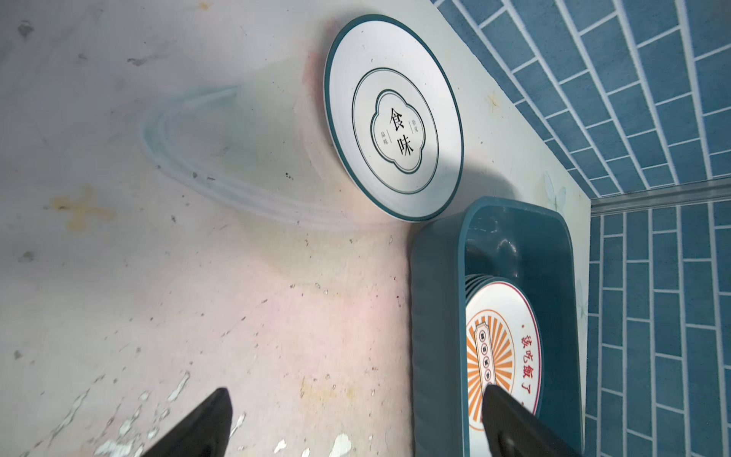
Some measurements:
Question: What distance is there between pixel column 408, row 227 and the cloud-outline plate at column 395, row 118 in mm? A rough figure will do. Just the number.
Answer: 104

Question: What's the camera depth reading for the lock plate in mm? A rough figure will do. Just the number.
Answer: not in view

